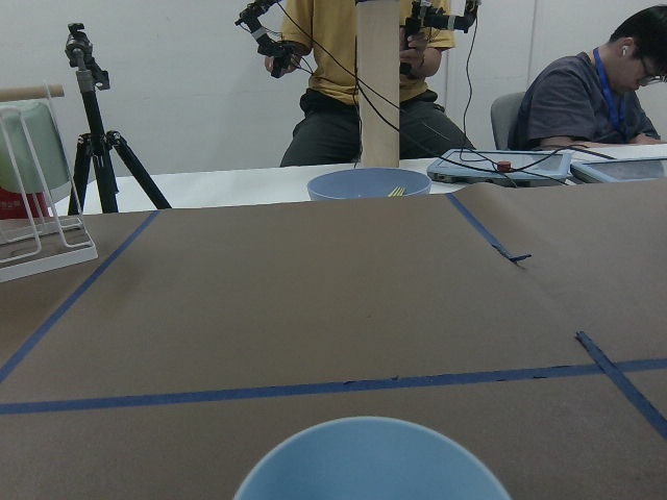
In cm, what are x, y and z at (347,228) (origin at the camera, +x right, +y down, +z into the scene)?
(1.6, -2.8, 56.6)

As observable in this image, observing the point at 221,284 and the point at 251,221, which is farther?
the point at 251,221

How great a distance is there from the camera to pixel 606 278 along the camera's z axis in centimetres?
41.9

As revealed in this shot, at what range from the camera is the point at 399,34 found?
1153 mm

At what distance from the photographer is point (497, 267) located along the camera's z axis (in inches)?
17.68

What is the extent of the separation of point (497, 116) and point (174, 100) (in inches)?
61.29

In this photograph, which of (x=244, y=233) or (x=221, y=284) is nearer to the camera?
(x=221, y=284)

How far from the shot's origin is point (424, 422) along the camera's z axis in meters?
0.27

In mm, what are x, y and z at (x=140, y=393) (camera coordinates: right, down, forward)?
(-123, 89, 308)

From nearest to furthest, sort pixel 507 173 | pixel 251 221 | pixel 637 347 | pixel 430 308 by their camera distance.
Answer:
pixel 637 347, pixel 430 308, pixel 251 221, pixel 507 173

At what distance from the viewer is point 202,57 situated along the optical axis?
230.7 centimetres

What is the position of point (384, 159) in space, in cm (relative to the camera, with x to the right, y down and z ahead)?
(12.9, -23.9, 124.7)

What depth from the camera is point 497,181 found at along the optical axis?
1.04m

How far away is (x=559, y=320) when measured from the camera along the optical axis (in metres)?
0.36

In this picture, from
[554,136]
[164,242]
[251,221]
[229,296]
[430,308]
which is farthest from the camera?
[554,136]

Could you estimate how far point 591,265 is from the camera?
0.44m

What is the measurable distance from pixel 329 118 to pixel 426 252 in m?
1.14

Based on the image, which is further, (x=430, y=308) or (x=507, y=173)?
(x=507, y=173)

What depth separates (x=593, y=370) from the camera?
0.31m

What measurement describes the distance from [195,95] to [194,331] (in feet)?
7.35

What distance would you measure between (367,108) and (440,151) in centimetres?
36.1

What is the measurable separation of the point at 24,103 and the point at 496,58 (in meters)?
2.38

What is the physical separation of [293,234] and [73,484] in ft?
1.15
